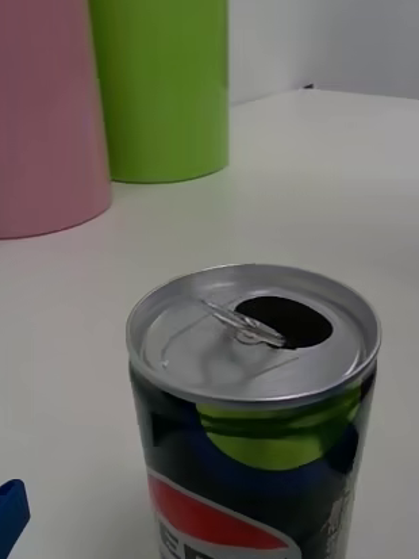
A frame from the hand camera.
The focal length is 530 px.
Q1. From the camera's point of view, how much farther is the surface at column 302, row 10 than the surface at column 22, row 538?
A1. Roughly 738 mm

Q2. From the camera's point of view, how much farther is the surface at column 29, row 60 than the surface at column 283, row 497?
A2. Roughly 281 mm

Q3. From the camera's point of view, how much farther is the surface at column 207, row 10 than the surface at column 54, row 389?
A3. Roughly 228 mm

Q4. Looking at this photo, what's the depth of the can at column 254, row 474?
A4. Roughly 95 mm

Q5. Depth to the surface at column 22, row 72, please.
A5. Roughly 380 mm

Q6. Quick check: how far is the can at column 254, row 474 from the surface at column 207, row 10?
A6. Roughly 469 mm

